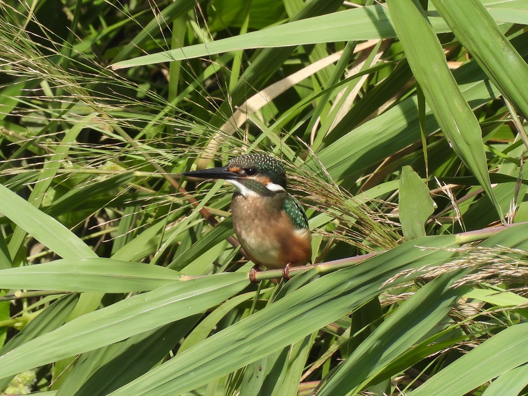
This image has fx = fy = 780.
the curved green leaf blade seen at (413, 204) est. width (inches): 0.9
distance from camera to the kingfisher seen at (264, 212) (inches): 24.9
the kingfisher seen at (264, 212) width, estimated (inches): 2.2
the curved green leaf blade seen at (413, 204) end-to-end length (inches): 1.9
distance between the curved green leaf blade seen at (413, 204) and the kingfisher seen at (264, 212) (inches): 6.2
